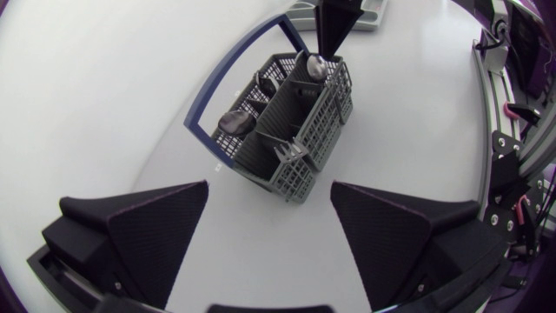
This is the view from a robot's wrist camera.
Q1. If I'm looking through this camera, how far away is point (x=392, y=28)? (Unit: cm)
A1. 40.5 centimetres

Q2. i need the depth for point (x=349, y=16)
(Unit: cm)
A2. 17.9 centimetres

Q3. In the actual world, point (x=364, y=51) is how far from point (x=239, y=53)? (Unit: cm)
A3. 35.3 centimetres

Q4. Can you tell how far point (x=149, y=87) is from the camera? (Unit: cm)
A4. 59.2 centimetres

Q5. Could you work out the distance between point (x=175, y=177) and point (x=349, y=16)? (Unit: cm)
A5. 54.8 centimetres

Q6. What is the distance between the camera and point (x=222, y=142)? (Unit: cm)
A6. 32.1 centimetres

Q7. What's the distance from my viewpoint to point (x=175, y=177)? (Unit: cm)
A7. 50.9 centimetres

